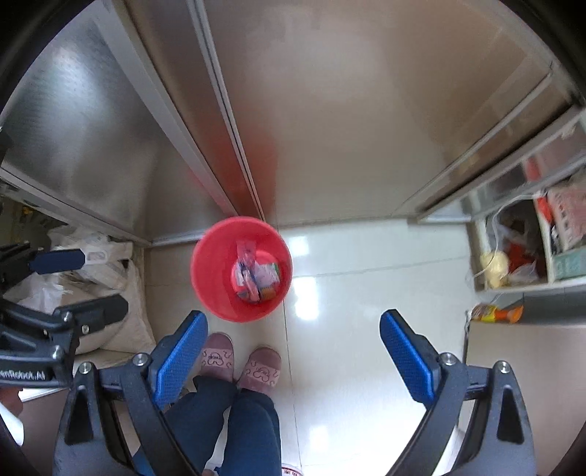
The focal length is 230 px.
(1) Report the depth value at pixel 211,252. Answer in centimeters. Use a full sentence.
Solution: Relative to the camera, pixel 211,252 sits at a depth of 48.8 cm.
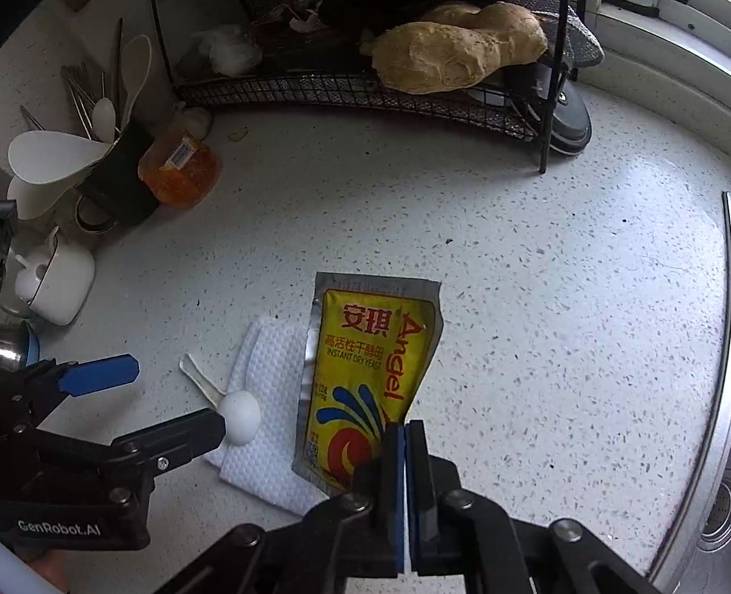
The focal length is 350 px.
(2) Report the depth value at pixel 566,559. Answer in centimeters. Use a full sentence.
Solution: Relative to the camera, pixel 566,559 sits at a depth of 4.6 cm.
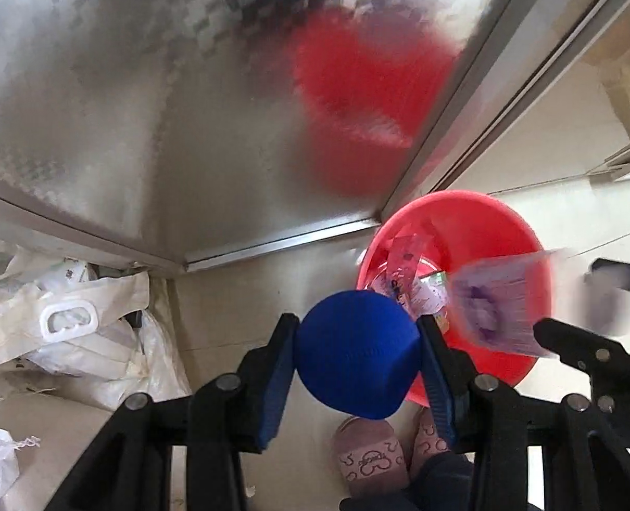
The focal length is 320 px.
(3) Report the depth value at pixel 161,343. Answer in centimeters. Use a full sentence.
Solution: Relative to the camera, pixel 161,343 sits at a depth of 37.9 cm.
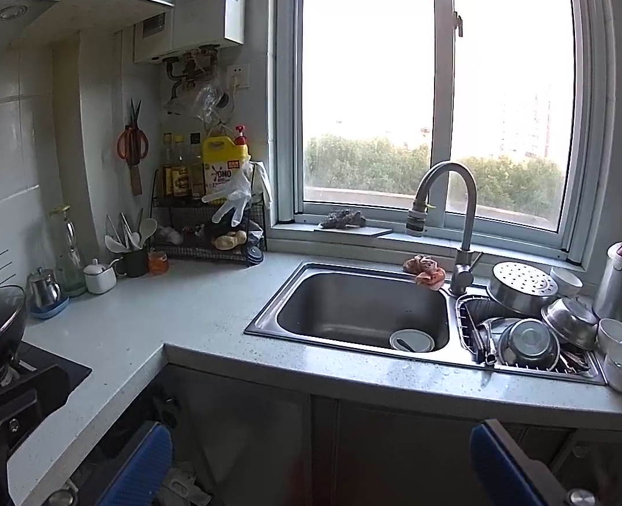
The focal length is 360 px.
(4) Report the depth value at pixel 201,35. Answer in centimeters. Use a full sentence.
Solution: Relative to the camera, pixel 201,35 sits at a depth of 82.0 cm.
